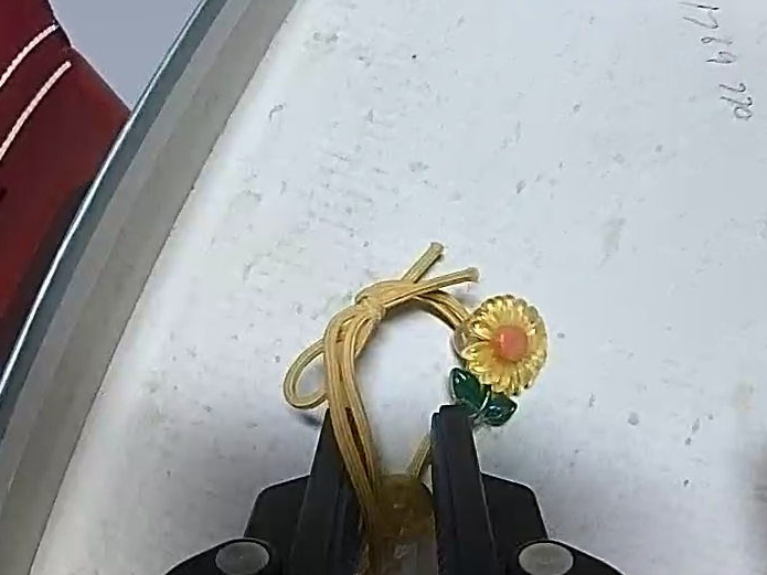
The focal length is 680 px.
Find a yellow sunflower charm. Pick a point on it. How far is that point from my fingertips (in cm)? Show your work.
Where the fingertips would meet: pixel (399, 431), depth ≈ 13.1 cm
Yellow sunflower charm: pixel (500, 343), depth ≈ 13.4 cm
Ahead = object depth − fingertip depth = 13.4 − 13.1 = 0.3 cm
Right of the fingertips ≈ 2.0 cm
Down from the fingertips ≈ -1.7 cm
Straight-line distance = √(ahead² + right² + down²) = √(0.3² + 2.0² + (-1.7)²) = 2.6 cm
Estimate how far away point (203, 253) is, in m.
0.142
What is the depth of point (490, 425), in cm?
13.3
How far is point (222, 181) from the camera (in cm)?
14.8
